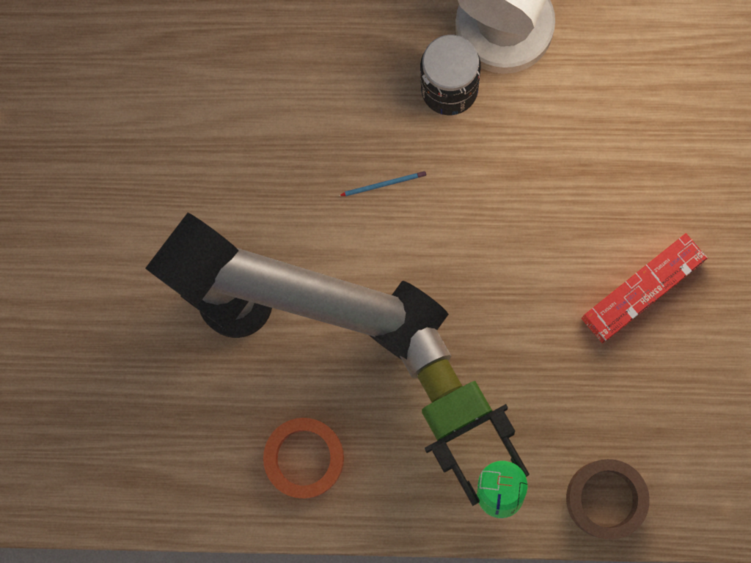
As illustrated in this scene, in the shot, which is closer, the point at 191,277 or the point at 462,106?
the point at 191,277

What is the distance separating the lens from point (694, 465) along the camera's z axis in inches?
68.57

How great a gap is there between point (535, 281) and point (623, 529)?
36.4 cm

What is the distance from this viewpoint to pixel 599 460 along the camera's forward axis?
5.582 ft

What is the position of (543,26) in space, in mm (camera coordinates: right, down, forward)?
(242, -369, 1824)

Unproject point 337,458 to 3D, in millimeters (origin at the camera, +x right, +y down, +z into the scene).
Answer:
(-52, 244, 1742)

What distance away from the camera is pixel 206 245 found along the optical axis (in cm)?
150.3

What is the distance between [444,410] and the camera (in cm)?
165.3

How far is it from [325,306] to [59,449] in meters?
0.468

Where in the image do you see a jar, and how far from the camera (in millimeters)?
[449,75], 1729 millimeters

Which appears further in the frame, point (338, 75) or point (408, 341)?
point (338, 75)

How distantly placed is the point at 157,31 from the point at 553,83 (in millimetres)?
592

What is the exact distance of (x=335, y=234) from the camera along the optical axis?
182.1 centimetres

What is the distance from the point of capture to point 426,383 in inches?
65.76

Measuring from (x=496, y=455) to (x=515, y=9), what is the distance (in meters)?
0.606

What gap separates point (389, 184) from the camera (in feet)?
5.984

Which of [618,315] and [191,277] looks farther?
[618,315]

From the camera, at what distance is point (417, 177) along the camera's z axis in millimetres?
1825
